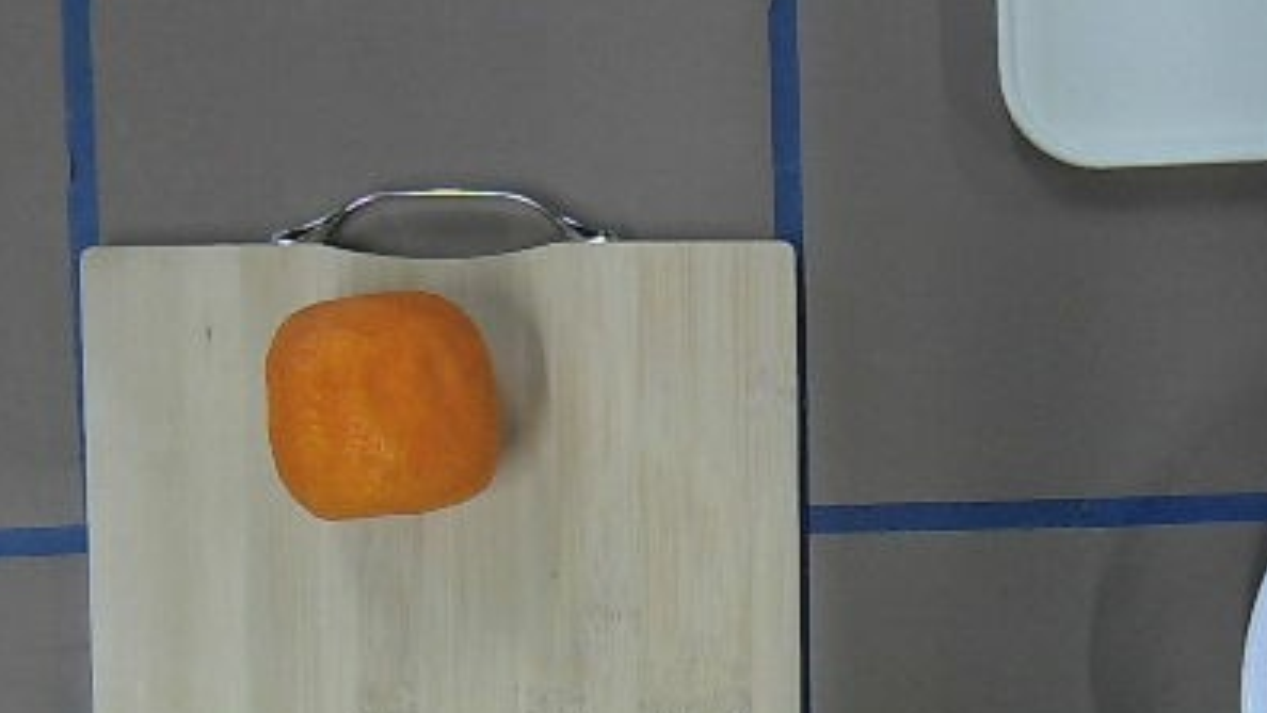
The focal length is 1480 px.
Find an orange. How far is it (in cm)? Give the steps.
Position in the image: (385, 407)
Endpoints: (270, 414), (497, 394)
Apparent span = √((497 − 270)² + (414 − 394)²) = 228 px
Real span ≈ 6.6 cm
Distance = focal length × real span / apparent span = 1480 × 6.6 / 228 = 42.8 cm
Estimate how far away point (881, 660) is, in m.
0.520
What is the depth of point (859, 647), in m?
0.519
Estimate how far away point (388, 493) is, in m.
0.441
